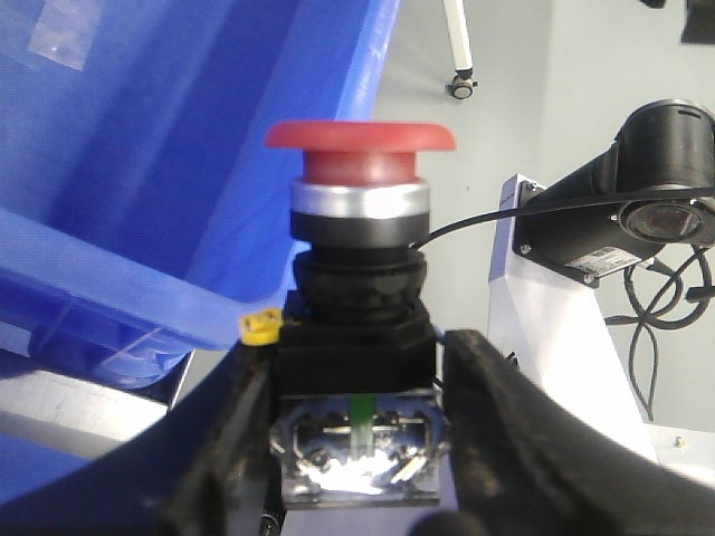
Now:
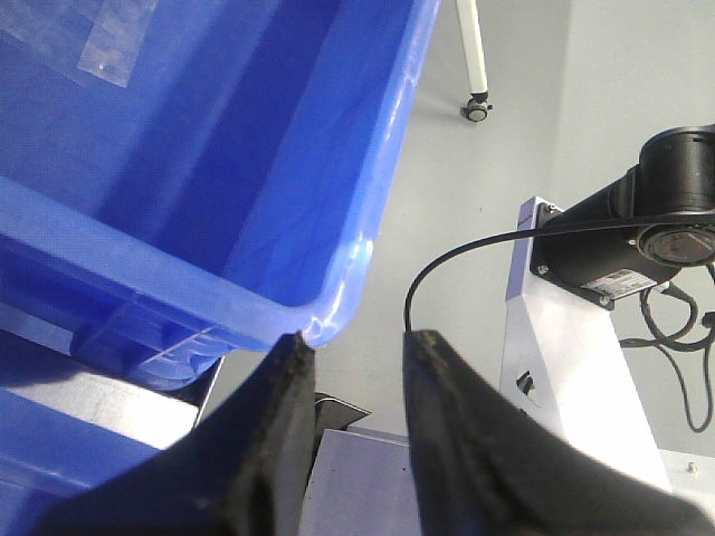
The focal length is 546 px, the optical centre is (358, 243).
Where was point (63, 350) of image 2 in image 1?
[19, 351]
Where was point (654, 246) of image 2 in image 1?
[636, 222]
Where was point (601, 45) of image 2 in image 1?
[586, 17]
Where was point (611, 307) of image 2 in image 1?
[596, 285]
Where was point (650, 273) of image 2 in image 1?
[634, 249]
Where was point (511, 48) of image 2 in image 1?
[495, 23]
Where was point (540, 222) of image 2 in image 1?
[522, 201]
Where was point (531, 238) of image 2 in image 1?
[513, 217]
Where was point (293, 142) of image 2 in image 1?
[262, 124]
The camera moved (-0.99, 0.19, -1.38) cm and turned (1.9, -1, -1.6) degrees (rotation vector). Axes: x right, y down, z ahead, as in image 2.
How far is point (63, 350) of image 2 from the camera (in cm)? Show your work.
Same point in image 1: (19, 351)
Lens distortion: small
With the camera's turn undone = (19, 351) rotated by (-1.9, 1, 1.6) degrees = (27, 359)
Shift in x = 27 - 63 = -36 px
Pixels from centre = 27 - 358 = -331 px
Depth = (focal length × move right - pixels from centre × move ahead) / shift = (546 × (-0.99) - (-331) × (-1.38)) / (-36) = (-540.54 - 456.78) / (-36) = -997.32 / (-36) = 27.7 cm
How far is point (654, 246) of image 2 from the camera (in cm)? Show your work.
Same point in image 1: (636, 222)
Lens distortion: small
With the camera's turn undone = (636, 222) rotated by (-1.9, 1, 1.6) degrees = (648, 248)
Shift in x = 648 - 654 = -6 px, too small to triangulate
Estimated depth ≈ 40.6 cm
